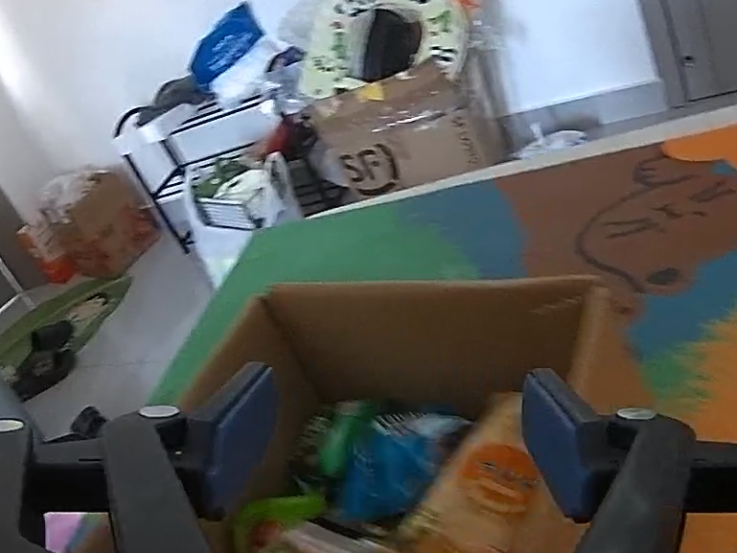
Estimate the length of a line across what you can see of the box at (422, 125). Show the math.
Actual span ≈ 40.4 cm
Edge pixels: (336, 157), (483, 104)
Apparent span = √((483 − 336)² + (157 − 104)²) = 156 px
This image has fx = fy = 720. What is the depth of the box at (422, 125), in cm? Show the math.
Distance from the camera = focal length × actual span / apparent span = 720 × 40.4 / 156 = 186.5 cm
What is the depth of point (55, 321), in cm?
233.6
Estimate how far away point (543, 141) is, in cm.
184.4
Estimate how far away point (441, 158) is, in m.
1.81
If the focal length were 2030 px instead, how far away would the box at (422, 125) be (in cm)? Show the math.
Distance from the camera = focal length × actual span / apparent span = 2030 × 40.4 / 156 = 525.7 cm
